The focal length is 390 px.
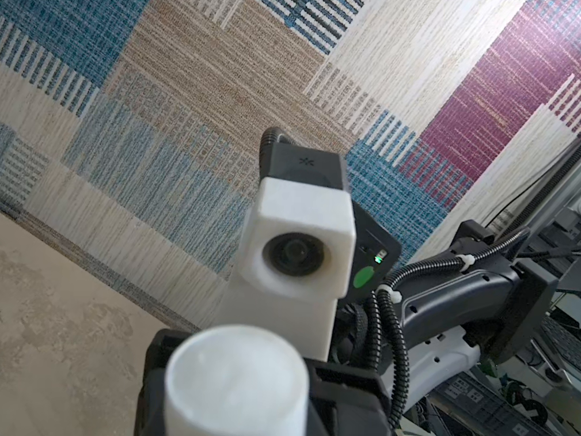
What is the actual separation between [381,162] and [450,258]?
0.300 m

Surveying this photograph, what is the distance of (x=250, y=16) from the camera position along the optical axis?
0.588m

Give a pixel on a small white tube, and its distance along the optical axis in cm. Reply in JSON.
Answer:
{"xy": [238, 431], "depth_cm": 5.5}

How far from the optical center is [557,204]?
0.723m

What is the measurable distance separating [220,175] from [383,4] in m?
0.362

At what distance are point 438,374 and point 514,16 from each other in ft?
1.720

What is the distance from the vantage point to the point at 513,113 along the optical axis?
69.0 centimetres

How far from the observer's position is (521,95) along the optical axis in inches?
26.86

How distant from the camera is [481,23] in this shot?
24.99 inches

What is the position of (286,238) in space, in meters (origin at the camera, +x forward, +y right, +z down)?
(0.133, -0.003, 0.006)

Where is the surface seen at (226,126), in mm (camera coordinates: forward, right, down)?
(636, -112, -145)

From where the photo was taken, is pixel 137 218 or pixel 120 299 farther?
pixel 137 218

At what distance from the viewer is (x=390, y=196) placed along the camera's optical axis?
70.9 cm

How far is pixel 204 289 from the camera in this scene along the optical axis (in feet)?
2.379

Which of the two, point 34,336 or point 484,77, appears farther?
point 484,77

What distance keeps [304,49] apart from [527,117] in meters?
0.388

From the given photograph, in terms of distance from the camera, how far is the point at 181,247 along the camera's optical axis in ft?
2.279

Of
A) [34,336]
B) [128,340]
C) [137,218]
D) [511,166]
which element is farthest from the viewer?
[511,166]
